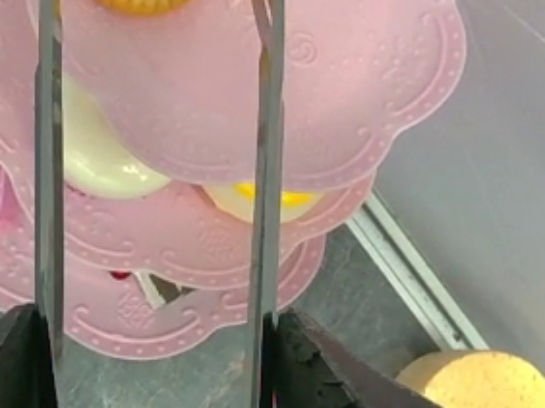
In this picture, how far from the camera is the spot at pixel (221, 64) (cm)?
25.9 cm.
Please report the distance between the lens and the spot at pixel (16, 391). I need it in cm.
It's about 11.8 cm away.
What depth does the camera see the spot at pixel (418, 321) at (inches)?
Depth: 19.6 in.
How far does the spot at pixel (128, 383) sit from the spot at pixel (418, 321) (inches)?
Roughly 7.5 in in a straight line.
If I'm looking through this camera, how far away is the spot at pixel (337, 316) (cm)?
Its depth is about 47.9 cm.
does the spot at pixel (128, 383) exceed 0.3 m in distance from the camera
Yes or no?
Yes.
